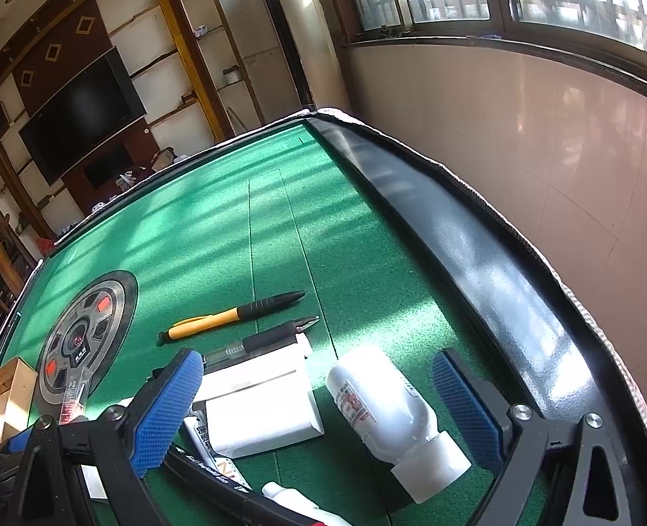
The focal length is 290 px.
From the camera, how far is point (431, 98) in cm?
107.8

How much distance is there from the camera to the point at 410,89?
120.3 centimetres

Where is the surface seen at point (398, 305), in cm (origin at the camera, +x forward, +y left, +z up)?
(18.7, -5.0, -2.8)

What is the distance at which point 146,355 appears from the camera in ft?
0.698

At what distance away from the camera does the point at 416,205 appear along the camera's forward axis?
0.244m

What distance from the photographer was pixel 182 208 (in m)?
0.416

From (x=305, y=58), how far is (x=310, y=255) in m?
1.870

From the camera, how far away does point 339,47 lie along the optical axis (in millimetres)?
1629

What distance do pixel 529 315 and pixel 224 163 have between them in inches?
21.21

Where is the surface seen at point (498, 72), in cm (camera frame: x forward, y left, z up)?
(65.2, -56.0, 60.8)

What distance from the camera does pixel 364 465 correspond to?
0.393 ft

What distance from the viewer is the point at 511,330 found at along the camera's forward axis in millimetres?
139

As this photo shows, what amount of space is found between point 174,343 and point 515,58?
1.023m

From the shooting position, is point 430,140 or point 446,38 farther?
point 430,140

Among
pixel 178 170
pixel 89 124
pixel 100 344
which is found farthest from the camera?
pixel 89 124

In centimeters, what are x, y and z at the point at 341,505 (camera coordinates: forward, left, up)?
(10.6, -1.0, -11.9)

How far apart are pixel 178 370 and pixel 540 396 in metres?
0.166

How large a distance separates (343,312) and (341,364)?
66 mm

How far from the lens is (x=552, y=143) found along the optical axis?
59.9 cm

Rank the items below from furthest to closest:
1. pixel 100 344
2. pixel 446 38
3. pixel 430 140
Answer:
pixel 430 140 > pixel 446 38 > pixel 100 344

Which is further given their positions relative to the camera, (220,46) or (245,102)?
(245,102)

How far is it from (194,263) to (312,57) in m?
1.863
